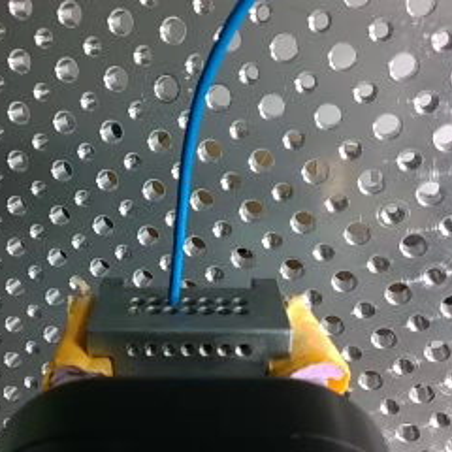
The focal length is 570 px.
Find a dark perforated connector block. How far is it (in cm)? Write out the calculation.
Position in the image: (217, 336)
Opposite edges: (89, 327), (289, 327)
Size in the image = 289 - 89 = 200 px
Actual size ≈ 4.1 cm
Depth = focal length · actual size / size in the image = 570 · 4.1 / 200 = 11.7 cm
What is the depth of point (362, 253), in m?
0.215
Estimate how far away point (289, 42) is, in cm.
19.6
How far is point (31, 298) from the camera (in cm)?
26.2
